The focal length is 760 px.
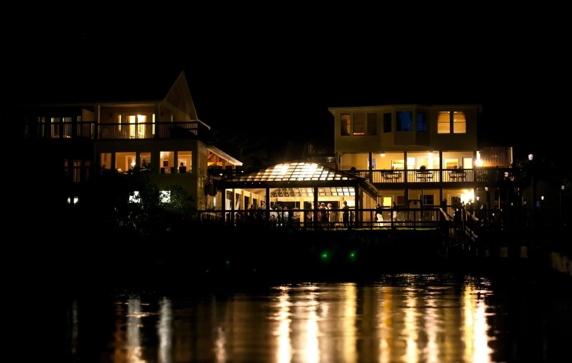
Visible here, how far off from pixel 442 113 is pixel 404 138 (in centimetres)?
327

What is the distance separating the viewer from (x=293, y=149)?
78.4 metres

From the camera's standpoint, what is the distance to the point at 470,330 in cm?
1111

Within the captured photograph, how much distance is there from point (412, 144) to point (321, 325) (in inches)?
1509

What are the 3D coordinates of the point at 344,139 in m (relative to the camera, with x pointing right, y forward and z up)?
(3.86, 50.53, 2.80)

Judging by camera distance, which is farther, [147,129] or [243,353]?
[147,129]

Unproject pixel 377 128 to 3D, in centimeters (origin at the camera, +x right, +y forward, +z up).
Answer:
(603, 5000, 344)

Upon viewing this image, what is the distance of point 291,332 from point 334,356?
6.79ft

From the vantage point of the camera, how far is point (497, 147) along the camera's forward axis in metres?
54.6

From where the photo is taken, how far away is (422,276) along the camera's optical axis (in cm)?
2572

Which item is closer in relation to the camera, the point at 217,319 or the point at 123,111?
the point at 217,319

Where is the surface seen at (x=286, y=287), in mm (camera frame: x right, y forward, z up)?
(8, 20453, -2823)

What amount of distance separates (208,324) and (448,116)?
40.4 meters

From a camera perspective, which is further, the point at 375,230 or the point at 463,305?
the point at 375,230

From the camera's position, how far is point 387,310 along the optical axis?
549 inches

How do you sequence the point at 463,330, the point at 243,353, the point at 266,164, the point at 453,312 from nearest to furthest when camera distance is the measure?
the point at 243,353 < the point at 463,330 < the point at 453,312 < the point at 266,164

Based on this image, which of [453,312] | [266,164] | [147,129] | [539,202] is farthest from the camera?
[266,164]

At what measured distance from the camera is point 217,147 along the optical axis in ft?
206

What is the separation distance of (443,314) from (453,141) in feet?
123

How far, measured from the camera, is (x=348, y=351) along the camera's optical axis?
9281mm

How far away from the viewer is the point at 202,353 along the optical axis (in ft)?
30.2

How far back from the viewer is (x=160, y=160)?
4709 cm

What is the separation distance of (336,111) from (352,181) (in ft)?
36.0
